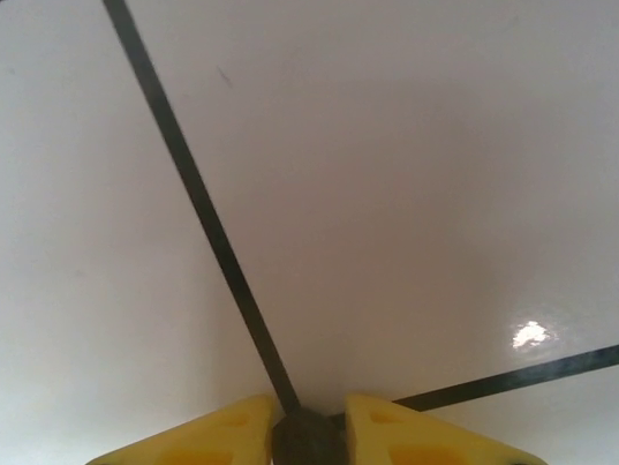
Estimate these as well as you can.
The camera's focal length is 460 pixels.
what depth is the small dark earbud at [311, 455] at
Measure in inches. 3.5
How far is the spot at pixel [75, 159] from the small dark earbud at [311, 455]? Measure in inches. 2.9
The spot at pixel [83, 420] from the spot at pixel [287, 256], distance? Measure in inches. 2.5
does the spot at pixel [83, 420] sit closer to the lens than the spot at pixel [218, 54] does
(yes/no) no
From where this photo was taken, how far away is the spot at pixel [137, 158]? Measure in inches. 3.3
